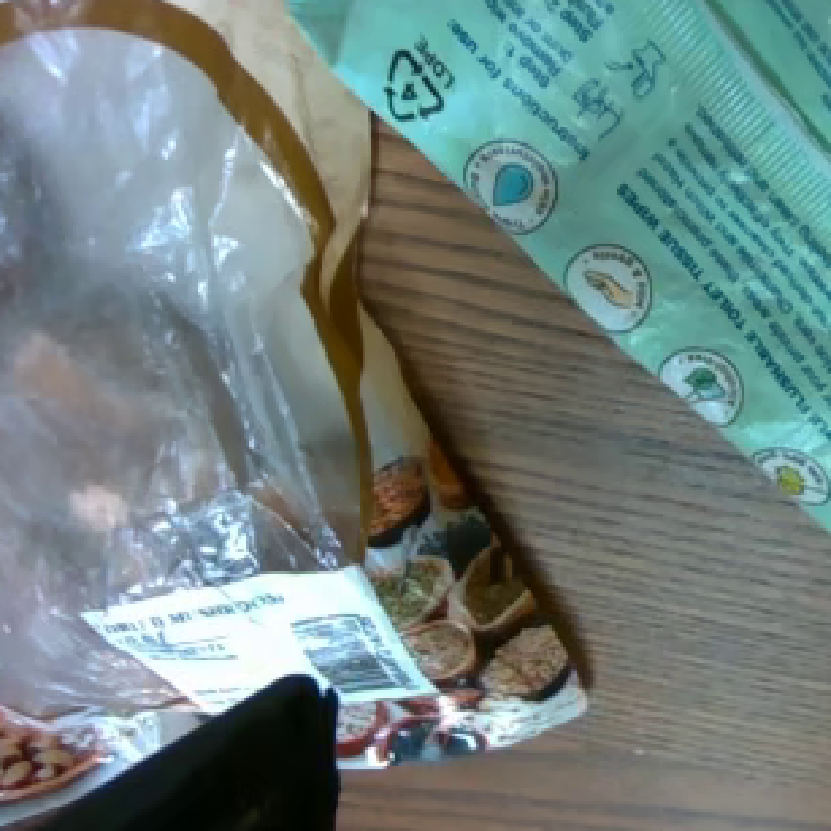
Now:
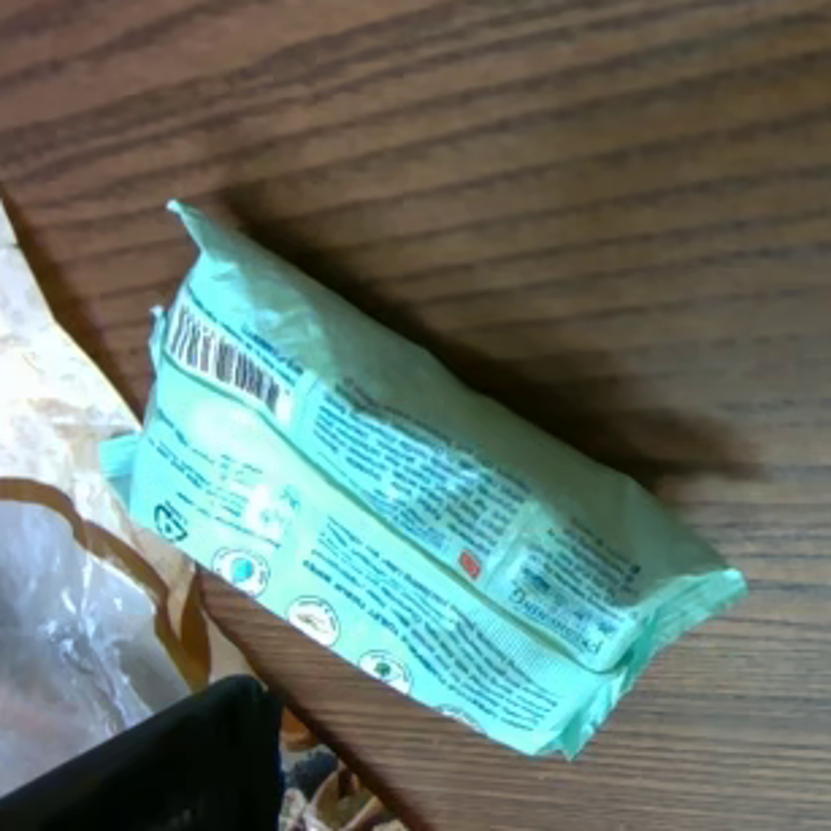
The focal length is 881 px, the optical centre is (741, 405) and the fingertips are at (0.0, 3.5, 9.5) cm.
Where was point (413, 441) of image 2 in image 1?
out of view
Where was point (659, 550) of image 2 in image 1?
out of view
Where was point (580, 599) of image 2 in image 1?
out of view
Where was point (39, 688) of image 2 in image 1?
[104, 343]
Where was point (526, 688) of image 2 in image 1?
out of view
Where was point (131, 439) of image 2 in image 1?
out of view
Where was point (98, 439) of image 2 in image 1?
out of view
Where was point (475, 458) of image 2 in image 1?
out of view
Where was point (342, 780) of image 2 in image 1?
[494, 561]
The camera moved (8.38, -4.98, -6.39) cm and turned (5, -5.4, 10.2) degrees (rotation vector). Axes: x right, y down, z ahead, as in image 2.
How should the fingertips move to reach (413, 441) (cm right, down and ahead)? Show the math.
Same point in image 1: out of view, so can't triangulate
Depth by eye ≈ 16.0 cm
Right of the camera = (x − centre x) × depth / focal length = (413 − 741) × 16.0 / 881 = -6.0 cm
Down from the camera = (y − centre y) × depth / focal length = (441 − 405) × 16.0 / 881 = 0.7 cm
From the fingertips = (right, down, depth) − fingertips = (-6.0, 0.7, 16.0) − (0.0, 3.5, 9.5) = (-6.0, -2.8, 6.5) cm
Between the fingers? no
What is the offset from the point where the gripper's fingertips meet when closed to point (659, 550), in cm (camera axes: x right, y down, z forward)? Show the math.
Same point in image 1: out of view, so can't triangulate
Depth by eye ≈ 16.8 cm
Right of the camera = (x − centre x) × depth / focal length = (659 − 741) × 16.8 / 881 = -1.6 cm
Down from the camera = (y − centre y) × depth / focal length = (550 − 405) × 16.8 / 881 = 2.8 cm
From the fingertips = (right, down, depth) − fingertips = (-1.6, 2.8, 16.8) − (0.0, 3.5, 9.5) = (-1.6, -0.7, 7.3) cm
Between the fingers? no
